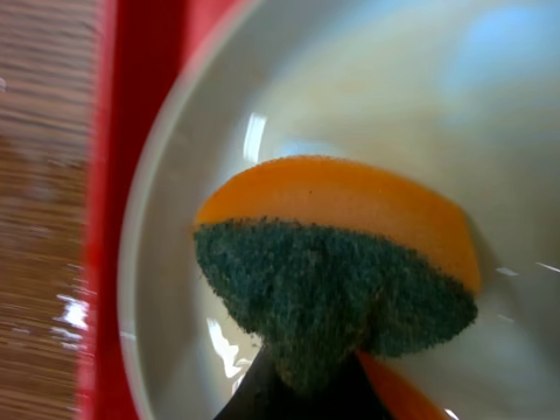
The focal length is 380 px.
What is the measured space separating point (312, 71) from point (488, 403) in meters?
0.099

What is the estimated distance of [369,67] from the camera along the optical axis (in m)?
0.090

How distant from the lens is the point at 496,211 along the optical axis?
89 millimetres

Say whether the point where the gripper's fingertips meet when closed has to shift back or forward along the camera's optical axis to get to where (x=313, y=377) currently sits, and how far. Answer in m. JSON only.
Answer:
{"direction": "back", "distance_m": 0.029}

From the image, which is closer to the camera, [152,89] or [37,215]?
[152,89]

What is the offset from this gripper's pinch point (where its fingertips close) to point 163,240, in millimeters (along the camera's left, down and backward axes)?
(37, -26, -9)

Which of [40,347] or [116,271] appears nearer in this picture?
[116,271]

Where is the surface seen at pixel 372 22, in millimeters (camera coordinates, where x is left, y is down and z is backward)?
(-22, -45, -88)

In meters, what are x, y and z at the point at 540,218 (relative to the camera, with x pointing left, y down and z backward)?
(-0.063, 0.002, -0.087)

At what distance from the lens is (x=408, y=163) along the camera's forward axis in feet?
0.299

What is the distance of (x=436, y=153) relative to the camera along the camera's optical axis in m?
0.090

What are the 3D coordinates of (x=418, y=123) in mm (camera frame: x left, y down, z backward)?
(-34, -21, -90)

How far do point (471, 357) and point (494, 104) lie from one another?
65 millimetres

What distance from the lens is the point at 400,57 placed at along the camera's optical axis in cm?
8.8

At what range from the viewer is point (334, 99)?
92mm

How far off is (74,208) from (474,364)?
12.2cm

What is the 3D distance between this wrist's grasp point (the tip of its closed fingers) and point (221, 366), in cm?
3.0

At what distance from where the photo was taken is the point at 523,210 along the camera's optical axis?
8.7cm

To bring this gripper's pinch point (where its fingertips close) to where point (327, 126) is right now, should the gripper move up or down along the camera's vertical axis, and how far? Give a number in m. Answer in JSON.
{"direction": "up", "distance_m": 0.055}

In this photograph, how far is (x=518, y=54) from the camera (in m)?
0.083

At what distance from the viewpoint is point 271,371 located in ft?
0.228

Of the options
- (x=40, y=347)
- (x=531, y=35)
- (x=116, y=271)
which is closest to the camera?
(x=531, y=35)

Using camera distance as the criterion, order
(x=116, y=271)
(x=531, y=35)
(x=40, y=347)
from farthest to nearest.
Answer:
(x=40, y=347) > (x=116, y=271) > (x=531, y=35)

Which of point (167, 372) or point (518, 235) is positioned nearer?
point (518, 235)

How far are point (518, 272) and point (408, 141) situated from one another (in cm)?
4.2

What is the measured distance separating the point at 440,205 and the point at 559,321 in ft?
0.142

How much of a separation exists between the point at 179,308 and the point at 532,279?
93 millimetres
